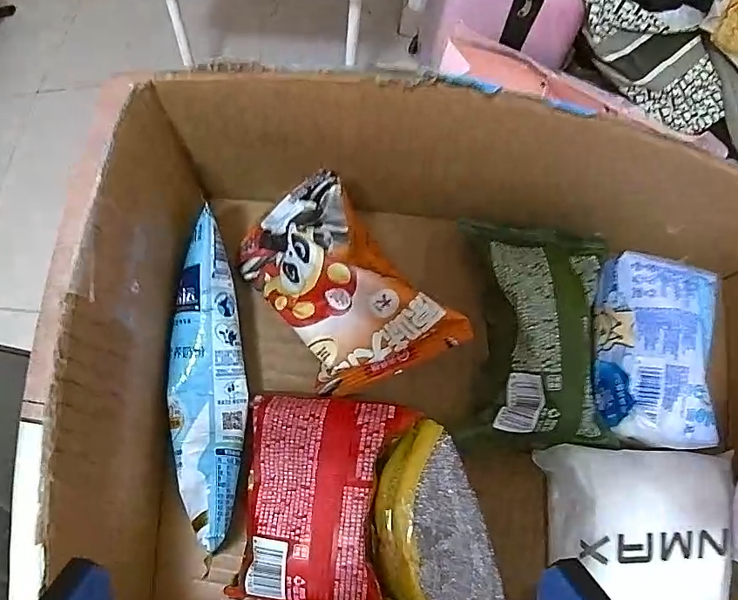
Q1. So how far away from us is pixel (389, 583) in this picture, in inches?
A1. approximately 8.6 inches

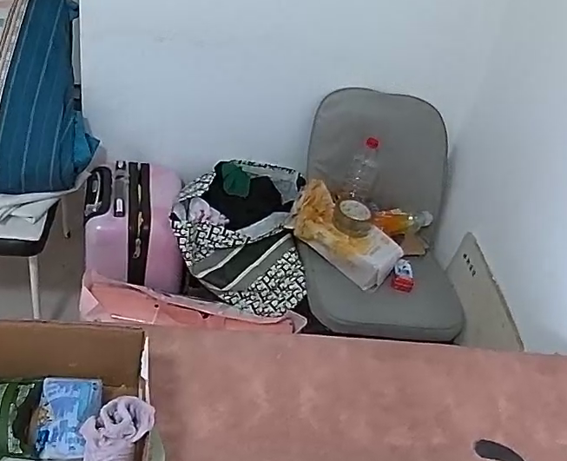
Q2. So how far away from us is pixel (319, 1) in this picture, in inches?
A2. approximately 47.2 inches

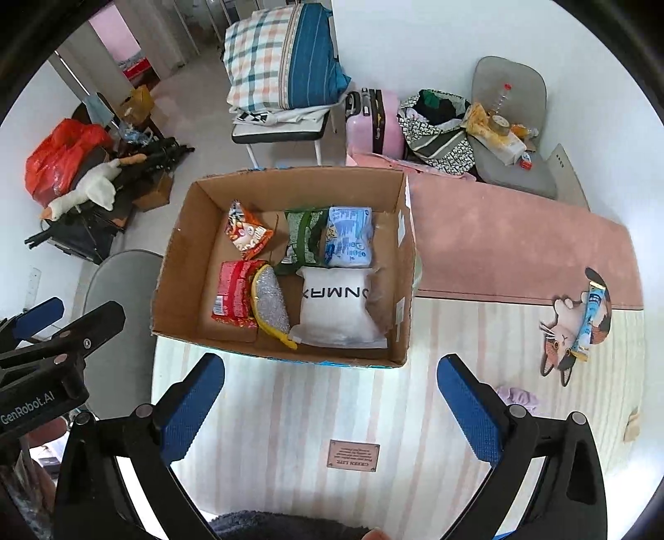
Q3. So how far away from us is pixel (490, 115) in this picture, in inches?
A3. approximately 29.6 inches

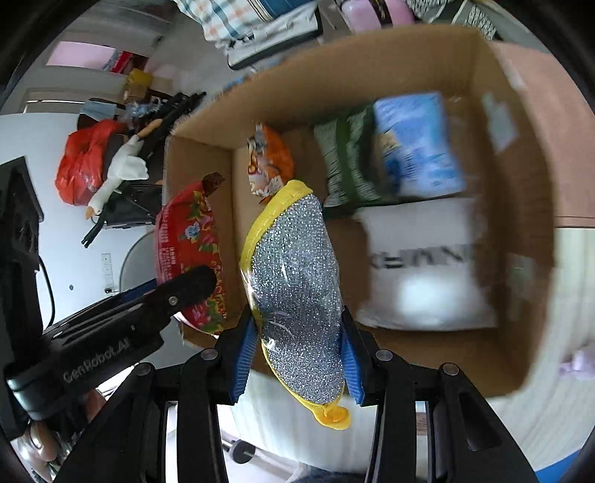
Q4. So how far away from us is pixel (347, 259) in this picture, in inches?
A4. approximately 9.5 inches

